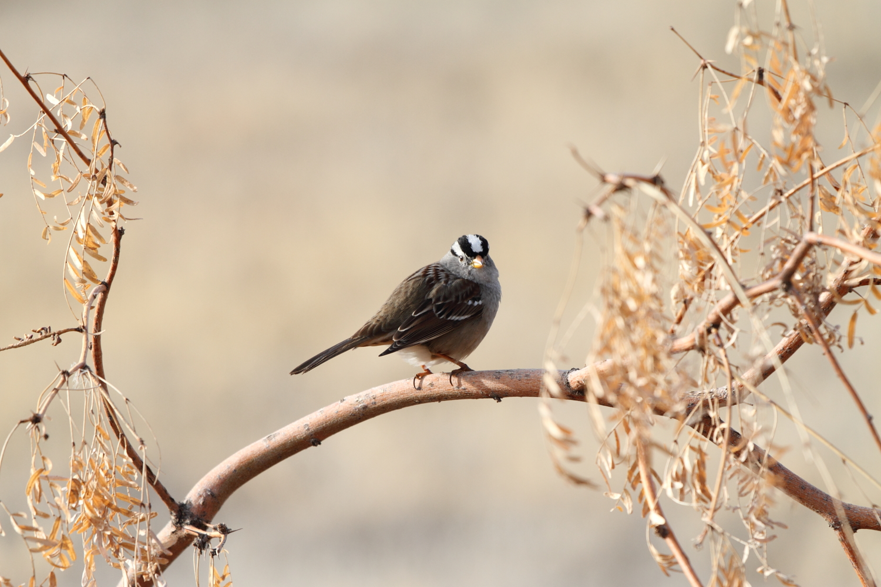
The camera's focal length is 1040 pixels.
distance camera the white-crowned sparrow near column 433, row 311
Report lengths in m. 0.630 m
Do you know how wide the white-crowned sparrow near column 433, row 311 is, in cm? 6.8 cm
